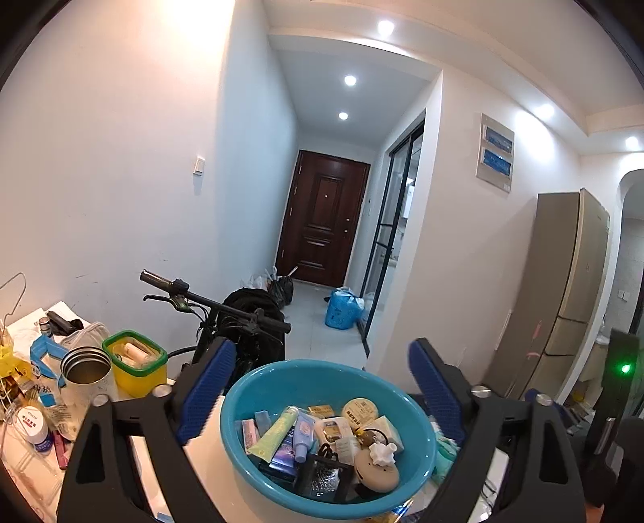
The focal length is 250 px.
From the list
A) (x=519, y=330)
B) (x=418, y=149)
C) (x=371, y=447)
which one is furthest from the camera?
(x=418, y=149)

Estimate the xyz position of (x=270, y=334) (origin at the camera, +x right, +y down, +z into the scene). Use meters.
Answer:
(-0.159, 0.195, 0.744)

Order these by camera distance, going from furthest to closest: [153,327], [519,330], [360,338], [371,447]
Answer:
[360,338] > [519,330] > [153,327] > [371,447]

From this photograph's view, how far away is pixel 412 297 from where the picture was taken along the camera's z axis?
57.33 inches

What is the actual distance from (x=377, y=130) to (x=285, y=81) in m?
1.410

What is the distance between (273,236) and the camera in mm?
3408

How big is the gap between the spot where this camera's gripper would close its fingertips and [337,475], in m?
0.268

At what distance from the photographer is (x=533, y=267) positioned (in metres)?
1.282

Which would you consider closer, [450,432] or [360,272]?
[450,432]

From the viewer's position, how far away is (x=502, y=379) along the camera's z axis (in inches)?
51.25

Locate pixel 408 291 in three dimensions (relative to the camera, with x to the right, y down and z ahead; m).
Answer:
(0.531, 0.123, 1.449)

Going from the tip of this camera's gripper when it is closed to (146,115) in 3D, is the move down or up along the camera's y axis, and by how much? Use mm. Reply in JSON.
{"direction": "up", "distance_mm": 585}

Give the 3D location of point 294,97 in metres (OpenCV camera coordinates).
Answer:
(-0.314, -2.005, 2.320)

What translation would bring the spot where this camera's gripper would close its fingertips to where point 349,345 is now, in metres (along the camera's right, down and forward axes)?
(0.274, 0.691, 2.233)

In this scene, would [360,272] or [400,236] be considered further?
[360,272]

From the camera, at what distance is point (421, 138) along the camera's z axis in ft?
6.179

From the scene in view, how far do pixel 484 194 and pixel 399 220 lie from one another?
0.991 meters

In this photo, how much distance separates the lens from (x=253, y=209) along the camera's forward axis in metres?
2.245

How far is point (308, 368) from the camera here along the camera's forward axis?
0.476m

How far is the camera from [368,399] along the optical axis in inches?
17.82

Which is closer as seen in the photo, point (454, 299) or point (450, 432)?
point (450, 432)

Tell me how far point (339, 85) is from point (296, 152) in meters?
1.784

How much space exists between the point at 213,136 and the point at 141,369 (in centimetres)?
123.6

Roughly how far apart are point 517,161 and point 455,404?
6.485 feet

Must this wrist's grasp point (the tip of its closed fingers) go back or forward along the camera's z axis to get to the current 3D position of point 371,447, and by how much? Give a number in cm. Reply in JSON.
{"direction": "forward", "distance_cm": 16.0}

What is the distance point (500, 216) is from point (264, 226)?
7.950 ft

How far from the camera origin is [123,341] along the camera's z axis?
38.0 centimetres
